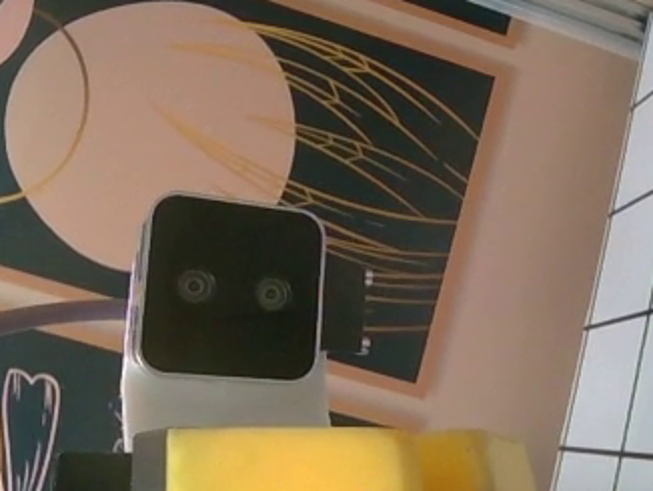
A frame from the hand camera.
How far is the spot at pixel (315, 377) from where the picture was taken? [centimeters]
18.9 centimeters
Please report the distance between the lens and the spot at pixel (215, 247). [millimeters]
188 millimeters
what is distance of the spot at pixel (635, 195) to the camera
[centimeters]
61.6 centimeters
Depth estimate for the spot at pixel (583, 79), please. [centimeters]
77.3 centimeters
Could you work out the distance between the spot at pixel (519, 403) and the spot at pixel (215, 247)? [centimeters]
56.3 centimeters
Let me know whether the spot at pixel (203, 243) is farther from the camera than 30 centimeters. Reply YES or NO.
NO
